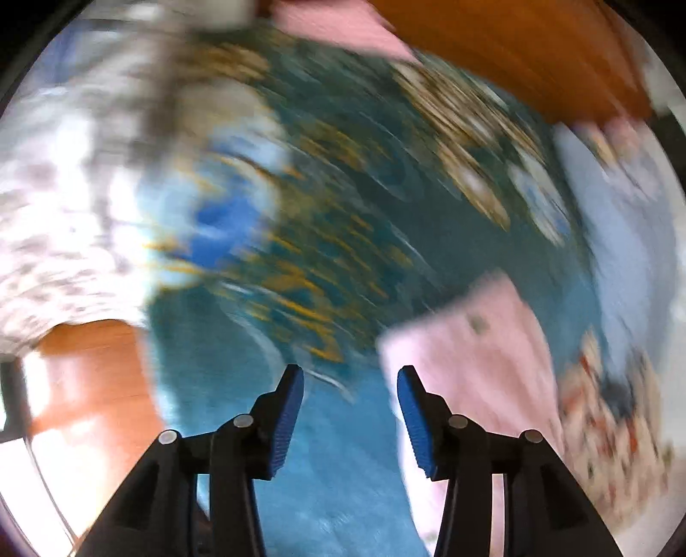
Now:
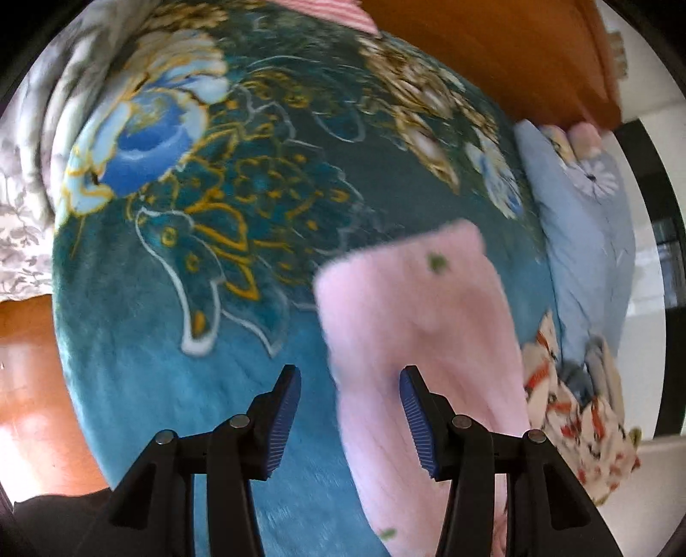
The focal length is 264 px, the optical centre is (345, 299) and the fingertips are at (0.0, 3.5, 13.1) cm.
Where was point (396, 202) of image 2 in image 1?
[450, 251]
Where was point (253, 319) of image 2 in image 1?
[334, 376]
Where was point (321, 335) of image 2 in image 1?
[383, 383]
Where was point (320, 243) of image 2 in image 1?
[385, 305]
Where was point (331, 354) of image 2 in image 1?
[392, 397]
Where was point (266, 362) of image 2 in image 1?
[344, 407]
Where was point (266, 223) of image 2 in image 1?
[338, 292]
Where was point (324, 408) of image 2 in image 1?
[386, 438]
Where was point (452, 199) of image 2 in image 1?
[501, 236]
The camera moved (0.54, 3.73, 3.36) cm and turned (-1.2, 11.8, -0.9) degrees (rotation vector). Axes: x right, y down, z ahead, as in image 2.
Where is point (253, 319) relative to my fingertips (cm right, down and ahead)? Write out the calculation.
Same point in image 1: (334, 376)
Lens distortion: small
Corrected for the turn = (334, 376) rotated by (1.2, -11.8, 0.9) degrees = (277, 372)
Shift in y = 372 - 319 = 53 px
Pixels from centre = 372 - 299 = 73 px
Depth = (focal length * move down - pixels from centre * move ahead) / shift = (264 * 3.73 - 73 * 3.36) / 53 = (984.72 - 245.28) / 53 = 739.44 / 53 = 14.0 cm
Right of the camera ≈ -5.2 cm
Down from the camera ≈ 1.1 cm
Offset = (right, down, depth) - fingertips = (-5.2, 1.1, 14.0) - (0.0, 3.5, 13.1) = (-5.2, -2.4, 0.9) cm
Between the fingers? no
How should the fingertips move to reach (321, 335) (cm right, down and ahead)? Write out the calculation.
Same point in image 1: (383, 383)
Lens distortion: too large to triangulate
Estimated depth ≈ 16.0 cm
Right of the camera = (x - centre x) * depth / focal length = (321 - 345) * 16.0 / 264 = -1.5 cm
Down from the camera = (y - centre y) * depth / focal length = (335 - 299) * 16.0 / 264 = 2.2 cm
Offset = (right, down, depth) - fingertips = (-1.5, 2.2, 16.0) - (0.0, 3.5, 13.1) = (-1.5, -1.3, 2.9) cm
Between the fingers? no
